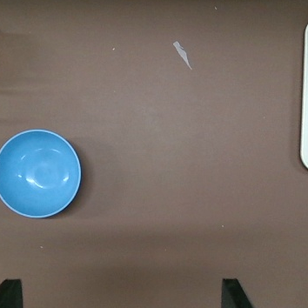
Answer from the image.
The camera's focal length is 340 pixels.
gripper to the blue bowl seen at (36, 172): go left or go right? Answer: left
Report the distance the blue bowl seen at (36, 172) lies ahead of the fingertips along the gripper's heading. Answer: about 15.3 inches
